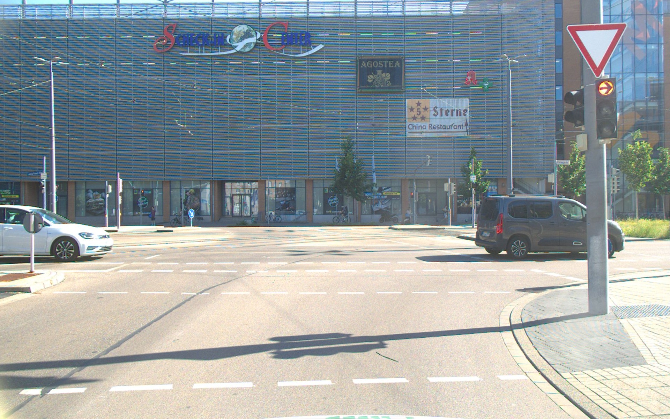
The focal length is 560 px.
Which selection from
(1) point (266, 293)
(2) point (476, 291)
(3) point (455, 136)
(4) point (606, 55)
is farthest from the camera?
(3) point (455, 136)

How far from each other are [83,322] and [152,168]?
5859 centimetres

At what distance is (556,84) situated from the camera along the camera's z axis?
68.3 metres

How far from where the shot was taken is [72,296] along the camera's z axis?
9308 mm

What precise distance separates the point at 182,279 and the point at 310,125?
171 ft

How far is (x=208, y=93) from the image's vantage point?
62844 mm

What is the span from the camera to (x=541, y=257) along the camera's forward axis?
16557 mm

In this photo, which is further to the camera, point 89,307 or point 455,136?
point 455,136

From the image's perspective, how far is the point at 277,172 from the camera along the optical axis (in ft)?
206

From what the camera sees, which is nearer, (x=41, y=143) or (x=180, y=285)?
(x=180, y=285)

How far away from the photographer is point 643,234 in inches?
1005

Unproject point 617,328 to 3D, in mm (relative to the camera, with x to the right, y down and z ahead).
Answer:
(3419, 1441, 6957)

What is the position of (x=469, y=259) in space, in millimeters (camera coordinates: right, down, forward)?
(3639, 1434, 15920)

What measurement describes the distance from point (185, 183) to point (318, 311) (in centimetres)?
5785

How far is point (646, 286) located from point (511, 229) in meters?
5.74

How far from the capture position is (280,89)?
69.2m

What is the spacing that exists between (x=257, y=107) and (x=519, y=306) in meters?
56.5

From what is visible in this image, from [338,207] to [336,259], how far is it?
47.5 m

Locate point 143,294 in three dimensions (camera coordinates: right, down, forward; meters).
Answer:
(-3.29, 1.41, 9.40)

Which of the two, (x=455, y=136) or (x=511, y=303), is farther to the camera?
(x=455, y=136)

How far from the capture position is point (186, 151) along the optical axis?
62721 millimetres

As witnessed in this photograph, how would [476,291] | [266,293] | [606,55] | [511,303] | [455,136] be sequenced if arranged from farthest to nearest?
[455,136] > [476,291] > [266,293] > [511,303] > [606,55]

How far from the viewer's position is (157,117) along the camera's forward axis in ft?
208
